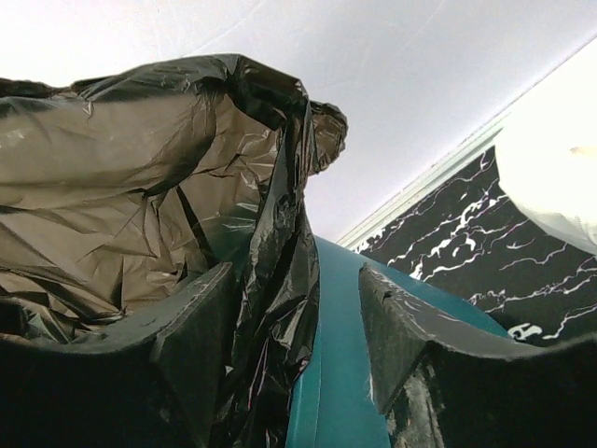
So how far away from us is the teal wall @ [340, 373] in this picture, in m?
About 0.153m.
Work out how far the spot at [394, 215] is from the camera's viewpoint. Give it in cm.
52.6cm, roughly.
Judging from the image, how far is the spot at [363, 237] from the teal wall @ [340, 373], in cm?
About 42.7cm, straight-line.
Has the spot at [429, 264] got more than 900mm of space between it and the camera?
no
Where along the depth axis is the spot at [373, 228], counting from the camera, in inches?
The spot at [373, 228] sits about 21.9in away.
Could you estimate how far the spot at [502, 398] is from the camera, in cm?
It's roughly 5.2cm from the lens.
